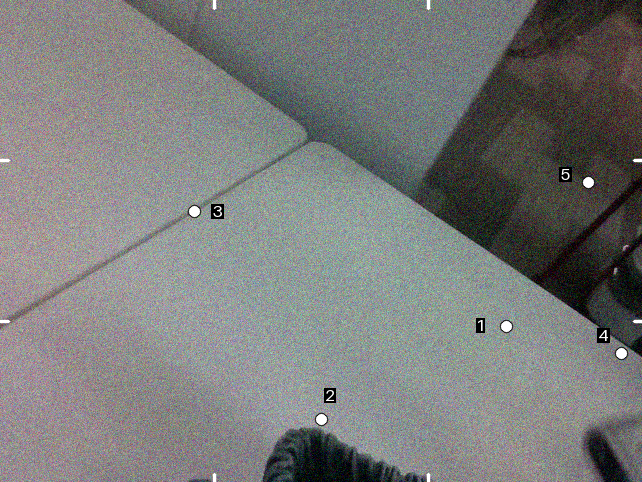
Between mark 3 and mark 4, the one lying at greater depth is mark 4.
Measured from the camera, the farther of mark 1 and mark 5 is mark 5.
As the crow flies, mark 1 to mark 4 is 15 centimetres.
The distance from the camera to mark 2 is 47 centimetres.
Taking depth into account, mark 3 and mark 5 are 262 centimetres apart.
